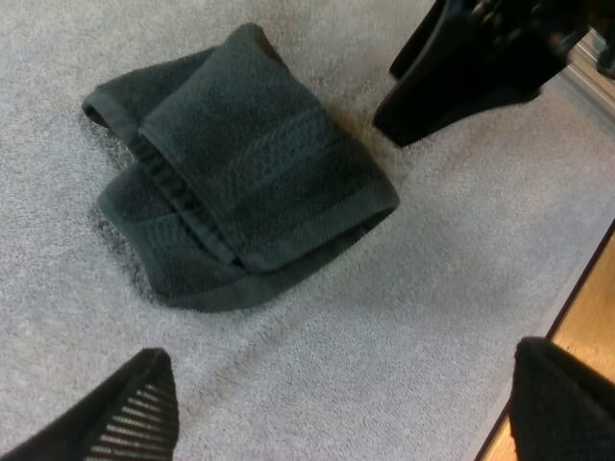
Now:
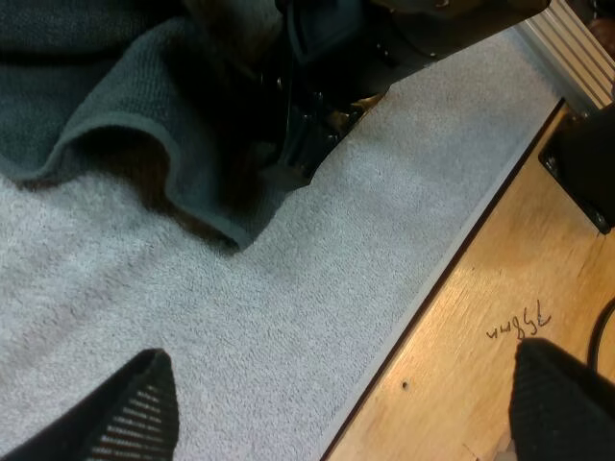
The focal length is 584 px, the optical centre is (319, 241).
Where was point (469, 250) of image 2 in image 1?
[561, 328]
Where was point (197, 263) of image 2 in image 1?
[295, 358]
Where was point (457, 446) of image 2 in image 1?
out of view
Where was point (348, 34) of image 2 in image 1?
moved
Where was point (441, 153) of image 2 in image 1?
[524, 232]
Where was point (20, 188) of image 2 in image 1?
[144, 301]
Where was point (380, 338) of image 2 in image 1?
[475, 424]
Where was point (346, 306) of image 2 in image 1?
[439, 393]
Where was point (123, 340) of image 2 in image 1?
[234, 434]
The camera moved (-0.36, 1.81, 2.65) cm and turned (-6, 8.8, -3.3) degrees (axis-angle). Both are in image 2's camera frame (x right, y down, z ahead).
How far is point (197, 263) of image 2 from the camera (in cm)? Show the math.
Same point in image 1: (295, 358)
Lens distortion: small
With the camera's turn undone = (295, 358) rotated by (6, -8.8, 3.3) degrees = (200, 293)
Shift in y = 293 - 263 = 30 px
Pixels from centre = 293 - 241 = 52 px
Depth = (focal length * move down - pixels from centre * move ahead) / shift = (584 * 1.81 - 52 * 2.65) / 30 = (1057.04 - 137.8) / 30 = 919.24 / 30 = 30.6 cm
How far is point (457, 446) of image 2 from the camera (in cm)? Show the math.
Same point in image 1: out of view, so can't triangulate
Estimated depth: about 36.1 cm
